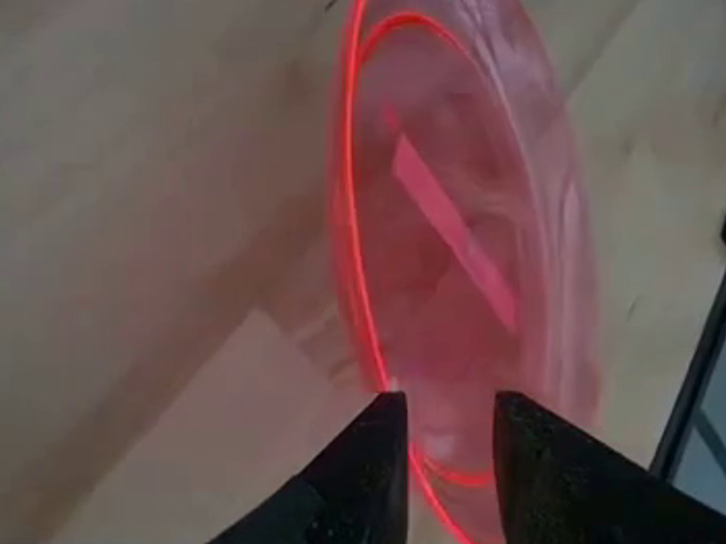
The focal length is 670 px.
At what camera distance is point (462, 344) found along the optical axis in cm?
24.3

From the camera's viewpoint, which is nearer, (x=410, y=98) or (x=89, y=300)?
(x=89, y=300)

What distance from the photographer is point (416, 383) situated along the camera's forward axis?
0.743ft

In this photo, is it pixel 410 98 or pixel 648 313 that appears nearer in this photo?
pixel 410 98

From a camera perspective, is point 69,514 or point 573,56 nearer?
point 69,514

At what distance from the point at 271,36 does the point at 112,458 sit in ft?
0.455

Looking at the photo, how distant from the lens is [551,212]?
0.934ft

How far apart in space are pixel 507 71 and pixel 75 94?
0.549 ft

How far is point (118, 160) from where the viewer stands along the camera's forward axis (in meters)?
0.188

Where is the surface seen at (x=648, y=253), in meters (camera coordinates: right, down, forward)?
(0.146, -0.009, 0.336)

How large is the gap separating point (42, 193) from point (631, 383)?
0.262 metres

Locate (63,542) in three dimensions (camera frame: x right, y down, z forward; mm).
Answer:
(-74, 67, 165)

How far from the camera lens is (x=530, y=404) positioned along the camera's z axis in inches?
3.83

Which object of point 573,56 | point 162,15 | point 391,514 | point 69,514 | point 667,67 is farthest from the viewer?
point 667,67

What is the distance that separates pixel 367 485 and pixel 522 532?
0.091 ft

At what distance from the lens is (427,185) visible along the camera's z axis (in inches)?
9.54

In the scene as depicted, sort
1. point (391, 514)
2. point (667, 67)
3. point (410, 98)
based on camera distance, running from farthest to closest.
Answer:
point (667, 67) → point (410, 98) → point (391, 514)

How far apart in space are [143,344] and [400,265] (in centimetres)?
8.9

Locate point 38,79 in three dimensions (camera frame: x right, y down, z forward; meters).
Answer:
(-0.083, -0.049, 0.179)

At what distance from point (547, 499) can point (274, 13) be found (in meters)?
0.192

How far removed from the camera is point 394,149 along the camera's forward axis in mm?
235

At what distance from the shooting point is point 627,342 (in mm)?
315

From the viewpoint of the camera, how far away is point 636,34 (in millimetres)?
358
